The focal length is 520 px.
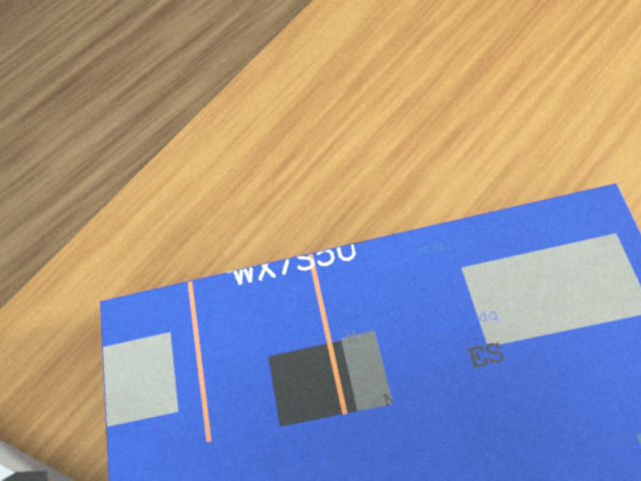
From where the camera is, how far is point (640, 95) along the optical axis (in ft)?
0.788

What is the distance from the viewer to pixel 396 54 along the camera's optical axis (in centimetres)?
26.1

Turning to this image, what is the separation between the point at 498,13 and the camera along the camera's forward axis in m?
0.263

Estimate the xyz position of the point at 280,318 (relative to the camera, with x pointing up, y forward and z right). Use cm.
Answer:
(-2.8, 18.6, -1.4)

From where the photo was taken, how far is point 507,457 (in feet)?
0.540

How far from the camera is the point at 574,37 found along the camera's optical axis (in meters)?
0.254

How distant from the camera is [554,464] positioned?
16.3cm

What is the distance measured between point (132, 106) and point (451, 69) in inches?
6.39

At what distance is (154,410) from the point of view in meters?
0.178

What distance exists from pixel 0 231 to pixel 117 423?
13.1 cm

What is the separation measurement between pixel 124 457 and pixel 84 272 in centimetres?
9.5

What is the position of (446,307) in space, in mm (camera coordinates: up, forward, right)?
(-23, 183, 43)

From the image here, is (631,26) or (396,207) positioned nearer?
(396,207)

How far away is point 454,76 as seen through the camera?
253 millimetres

